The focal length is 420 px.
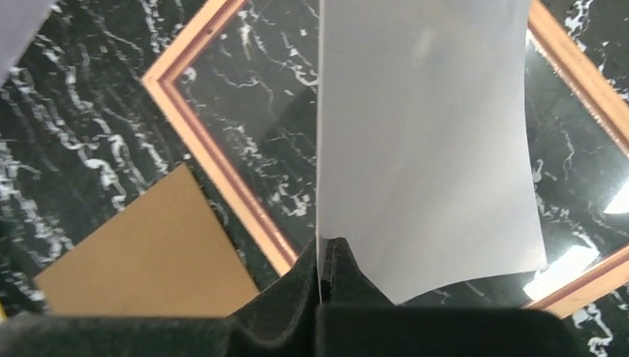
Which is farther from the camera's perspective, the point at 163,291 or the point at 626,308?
the point at 163,291

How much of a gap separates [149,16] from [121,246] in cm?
27.4

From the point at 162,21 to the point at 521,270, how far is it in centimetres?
44.8

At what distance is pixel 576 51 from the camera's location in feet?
1.03

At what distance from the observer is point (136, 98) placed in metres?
0.51

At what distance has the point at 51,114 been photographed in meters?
0.56

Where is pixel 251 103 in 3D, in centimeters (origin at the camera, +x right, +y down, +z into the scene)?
(-6.5, -7.8, 44.8)

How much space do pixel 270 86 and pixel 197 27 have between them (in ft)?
0.34

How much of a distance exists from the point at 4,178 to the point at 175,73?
0.32m

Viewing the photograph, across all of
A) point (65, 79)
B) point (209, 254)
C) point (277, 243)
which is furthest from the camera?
point (65, 79)

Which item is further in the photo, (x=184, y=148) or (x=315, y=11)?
(x=184, y=148)

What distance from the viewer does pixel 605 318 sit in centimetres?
33.7

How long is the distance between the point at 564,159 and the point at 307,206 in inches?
9.54

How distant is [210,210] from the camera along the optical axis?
0.48m

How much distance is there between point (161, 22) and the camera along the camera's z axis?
48.2 centimetres

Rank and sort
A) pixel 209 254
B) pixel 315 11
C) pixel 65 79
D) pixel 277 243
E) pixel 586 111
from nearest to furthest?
pixel 586 111, pixel 315 11, pixel 277 243, pixel 209 254, pixel 65 79

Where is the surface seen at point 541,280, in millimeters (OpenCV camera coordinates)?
(201, 91, 353)

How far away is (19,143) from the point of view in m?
0.58

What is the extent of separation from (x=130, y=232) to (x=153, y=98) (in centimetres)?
16.4

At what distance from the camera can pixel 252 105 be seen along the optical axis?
0.45 metres

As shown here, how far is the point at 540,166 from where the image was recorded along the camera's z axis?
1.142 ft

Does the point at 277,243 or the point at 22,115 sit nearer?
the point at 277,243

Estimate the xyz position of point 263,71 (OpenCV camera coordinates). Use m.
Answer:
(-0.052, -0.109, 0.440)
